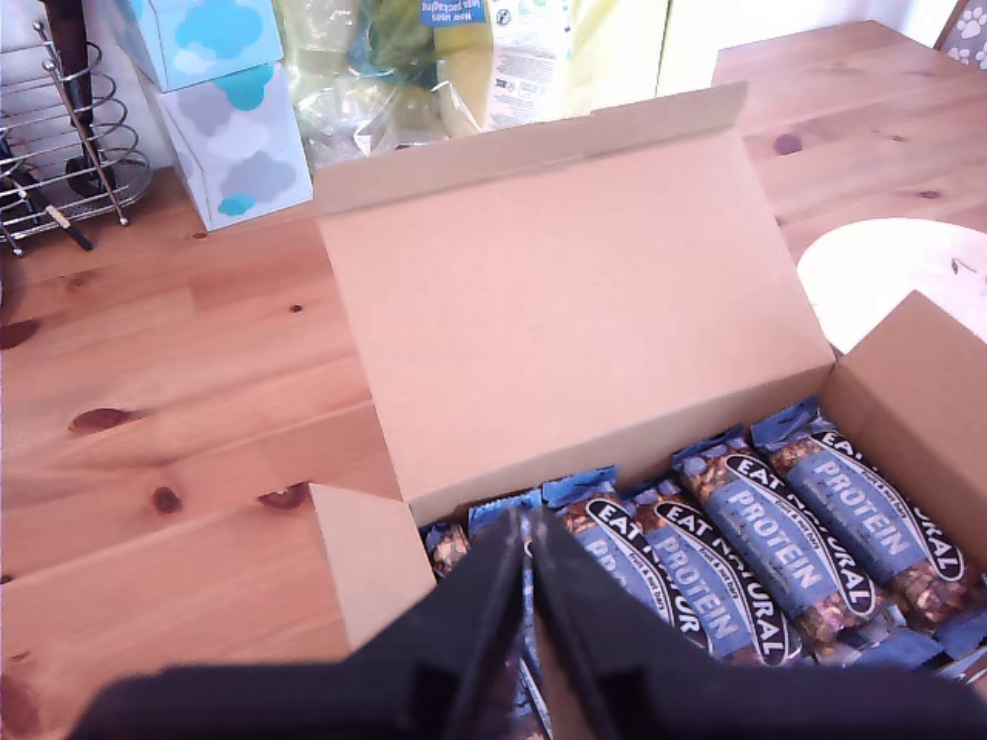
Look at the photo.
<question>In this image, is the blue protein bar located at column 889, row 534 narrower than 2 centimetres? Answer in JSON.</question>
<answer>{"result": false}</answer>
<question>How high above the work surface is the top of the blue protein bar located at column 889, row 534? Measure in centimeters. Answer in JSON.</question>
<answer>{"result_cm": 6.7}</answer>
